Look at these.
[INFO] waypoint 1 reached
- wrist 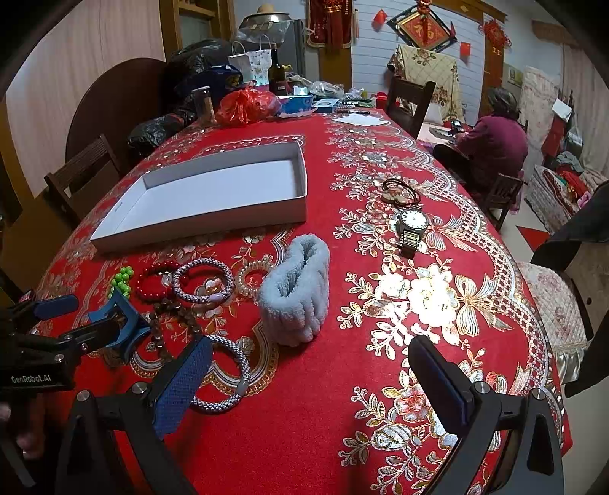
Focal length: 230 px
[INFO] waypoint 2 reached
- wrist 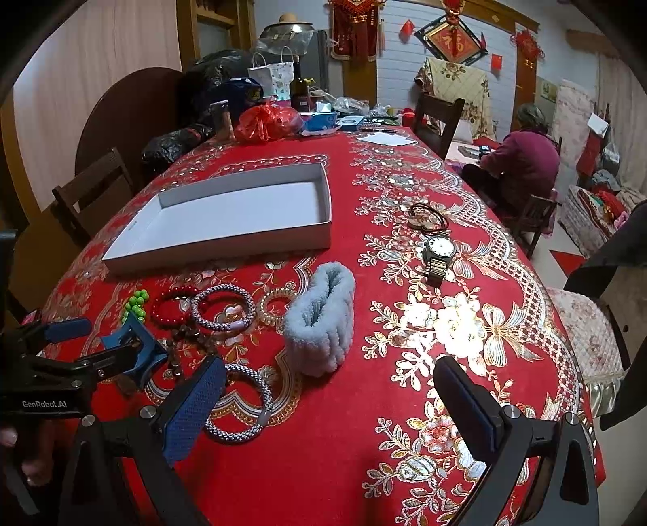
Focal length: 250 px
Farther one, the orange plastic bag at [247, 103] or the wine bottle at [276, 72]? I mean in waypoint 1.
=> the wine bottle
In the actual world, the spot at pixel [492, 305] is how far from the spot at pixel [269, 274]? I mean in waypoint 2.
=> 232 mm
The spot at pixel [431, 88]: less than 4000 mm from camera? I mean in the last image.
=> yes
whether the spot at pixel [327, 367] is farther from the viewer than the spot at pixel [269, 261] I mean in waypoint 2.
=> no
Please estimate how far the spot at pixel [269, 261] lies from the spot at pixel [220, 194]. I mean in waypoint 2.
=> 240 mm
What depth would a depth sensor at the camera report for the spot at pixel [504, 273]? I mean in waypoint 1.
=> 197 mm
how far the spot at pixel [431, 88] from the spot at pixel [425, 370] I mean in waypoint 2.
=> 3001 mm
